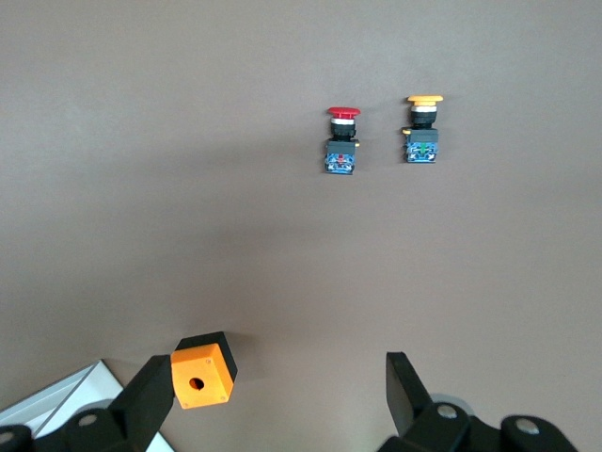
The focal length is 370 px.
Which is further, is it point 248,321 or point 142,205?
point 248,321

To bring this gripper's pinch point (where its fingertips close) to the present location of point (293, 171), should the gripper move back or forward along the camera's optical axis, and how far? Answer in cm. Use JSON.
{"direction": "forward", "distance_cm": 31.1}

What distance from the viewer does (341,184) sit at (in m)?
0.48

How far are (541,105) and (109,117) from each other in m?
0.54

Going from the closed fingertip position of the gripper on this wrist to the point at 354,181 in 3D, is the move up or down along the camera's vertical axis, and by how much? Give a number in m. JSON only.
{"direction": "up", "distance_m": 0.120}

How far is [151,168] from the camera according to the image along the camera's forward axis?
19.03 inches

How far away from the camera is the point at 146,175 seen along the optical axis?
487 mm

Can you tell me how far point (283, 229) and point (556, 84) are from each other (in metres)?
0.37

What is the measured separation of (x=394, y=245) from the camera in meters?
0.50

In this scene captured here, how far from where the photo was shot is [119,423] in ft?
0.37

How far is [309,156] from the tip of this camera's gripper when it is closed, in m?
0.34

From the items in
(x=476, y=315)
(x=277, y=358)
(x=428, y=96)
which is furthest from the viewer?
(x=277, y=358)

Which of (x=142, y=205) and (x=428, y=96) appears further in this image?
(x=142, y=205)

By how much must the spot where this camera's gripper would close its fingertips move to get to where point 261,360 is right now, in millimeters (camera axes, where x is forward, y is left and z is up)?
(402, 53, -147)

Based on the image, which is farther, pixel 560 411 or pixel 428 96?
pixel 560 411

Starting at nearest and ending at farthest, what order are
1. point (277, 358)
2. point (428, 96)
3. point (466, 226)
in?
point (428, 96) < point (466, 226) < point (277, 358)

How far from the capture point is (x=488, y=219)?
0.48m

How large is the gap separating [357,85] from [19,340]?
0.65 m

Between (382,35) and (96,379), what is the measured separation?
625mm

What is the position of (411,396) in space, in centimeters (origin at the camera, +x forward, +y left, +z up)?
(11.5, -3.5, -5.4)

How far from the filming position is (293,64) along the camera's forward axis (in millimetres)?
435

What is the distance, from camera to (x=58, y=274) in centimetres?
54.1

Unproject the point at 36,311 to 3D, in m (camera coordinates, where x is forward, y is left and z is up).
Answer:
(0.562, 0.416, -0.131)

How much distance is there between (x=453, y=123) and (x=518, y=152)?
0.09 meters

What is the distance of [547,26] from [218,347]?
576mm

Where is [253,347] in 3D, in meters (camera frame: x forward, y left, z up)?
(0.560, 0.076, -0.186)

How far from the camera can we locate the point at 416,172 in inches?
18.32
